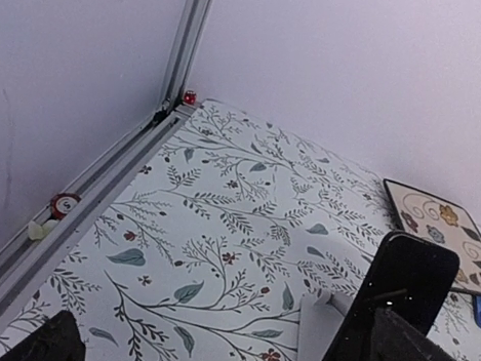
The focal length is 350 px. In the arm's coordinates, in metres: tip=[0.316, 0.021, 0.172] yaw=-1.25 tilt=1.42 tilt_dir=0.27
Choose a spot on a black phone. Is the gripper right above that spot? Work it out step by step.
Black phone: at (411, 273)
Where the gripper would land: below the image
Error right in the image ≈ 0.145 m
Error up in the image ≈ 0.076 m
Image right, in the arm's axes = (cos(yaw), sin(yaw)) = (cos(-1.25), sin(-1.25)) = (0.315, -0.949)
Image up, in the arm's axes = (-sin(yaw), cos(yaw)) = (0.949, 0.315)
Move = error right * image right + error up * image up = 0.145 * (0.315, -0.949) + 0.076 * (0.949, 0.315) = (0.118, -0.114) m
New position = tip + move = (0.316, 0.021) + (0.118, -0.114) = (0.434, -0.093) m
Distance to move = sqrt(0.118^2 + (-0.114)^2) = 0.164 m
Lined up (within 0.02 m)? 0.164 >= 0.02, so no
